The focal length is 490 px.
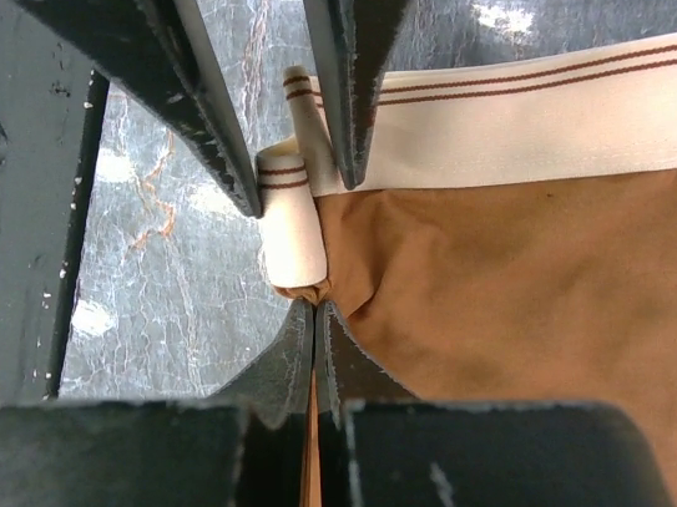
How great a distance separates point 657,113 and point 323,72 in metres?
0.098

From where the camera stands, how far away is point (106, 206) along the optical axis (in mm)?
206

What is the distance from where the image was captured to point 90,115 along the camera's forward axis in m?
0.200

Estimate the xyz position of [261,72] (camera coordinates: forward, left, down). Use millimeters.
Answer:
(178, 28, -67)

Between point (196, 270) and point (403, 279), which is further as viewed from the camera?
point (196, 270)

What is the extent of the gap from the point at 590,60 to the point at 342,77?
9.1 centimetres

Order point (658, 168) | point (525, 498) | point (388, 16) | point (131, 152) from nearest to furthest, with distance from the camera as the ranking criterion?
point (525, 498)
point (388, 16)
point (658, 168)
point (131, 152)

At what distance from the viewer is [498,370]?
165mm

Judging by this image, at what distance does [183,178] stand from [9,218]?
9.5cm

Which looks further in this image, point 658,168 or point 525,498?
point 658,168

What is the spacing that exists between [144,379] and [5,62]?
0.493ft

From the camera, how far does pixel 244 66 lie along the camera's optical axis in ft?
0.588

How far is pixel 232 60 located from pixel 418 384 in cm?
13.7

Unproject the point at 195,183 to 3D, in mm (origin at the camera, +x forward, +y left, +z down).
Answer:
(193, 57, -28)

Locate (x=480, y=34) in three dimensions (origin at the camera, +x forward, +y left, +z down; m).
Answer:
(0.158, -0.046, -0.071)

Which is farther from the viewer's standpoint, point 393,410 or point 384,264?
point 384,264

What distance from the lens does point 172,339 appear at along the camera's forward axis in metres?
0.208

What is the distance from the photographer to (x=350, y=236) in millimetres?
163

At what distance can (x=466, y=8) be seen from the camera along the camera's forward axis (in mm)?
157

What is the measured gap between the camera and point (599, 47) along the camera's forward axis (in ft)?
0.459

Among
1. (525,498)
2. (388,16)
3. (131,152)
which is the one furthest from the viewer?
(131,152)

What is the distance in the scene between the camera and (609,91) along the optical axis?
0.462ft

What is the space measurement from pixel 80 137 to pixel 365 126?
0.154 m
